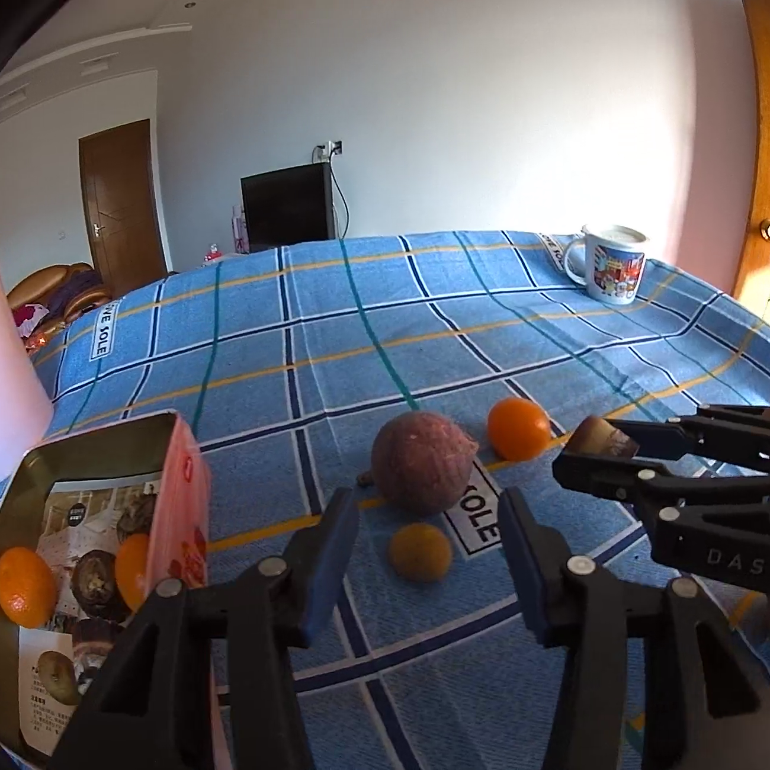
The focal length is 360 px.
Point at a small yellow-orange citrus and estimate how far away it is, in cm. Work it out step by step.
Pixel: (419, 551)
Edge pixels: (388, 542), (451, 563)
Apparent size = √((451 - 388)² + (563 - 542)²) = 66 px
True size ≈ 2.8 cm
Distance from the camera = focal length · true size / apparent size = 360 · 2.8 / 66 = 15.3 cm
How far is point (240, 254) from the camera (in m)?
1.891
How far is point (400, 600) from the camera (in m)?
0.137
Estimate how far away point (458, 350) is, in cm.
31.0
